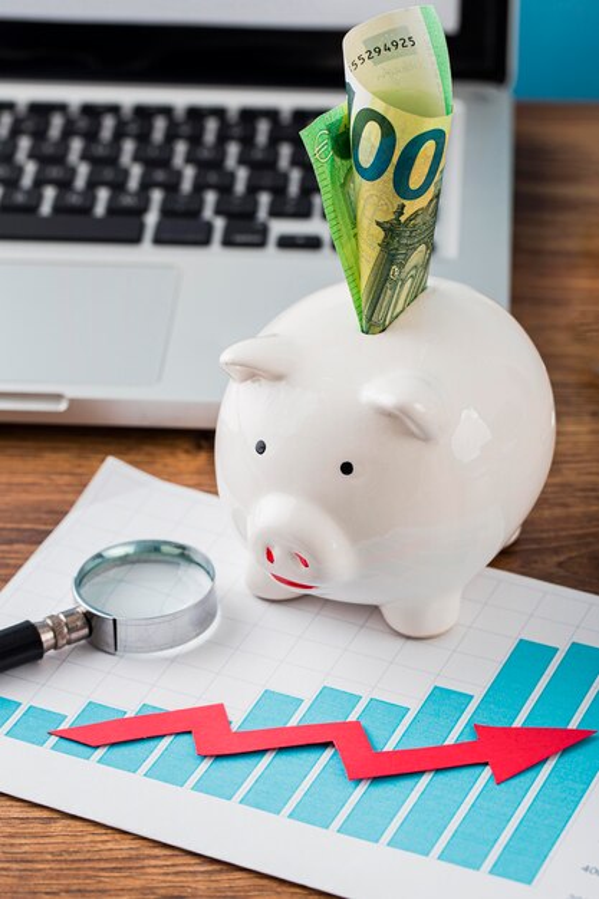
What's the 3D distance the metal lens rim at (141,555) to the piggy bank at (382,451)?
=> 10.1 cm
I'd like the distance from the camera to the laptop key at (183,231).
=> 75.2 cm
Can you tell how far the magnifying glass lens at (144,588) is from the camera?
=> 63.3 cm
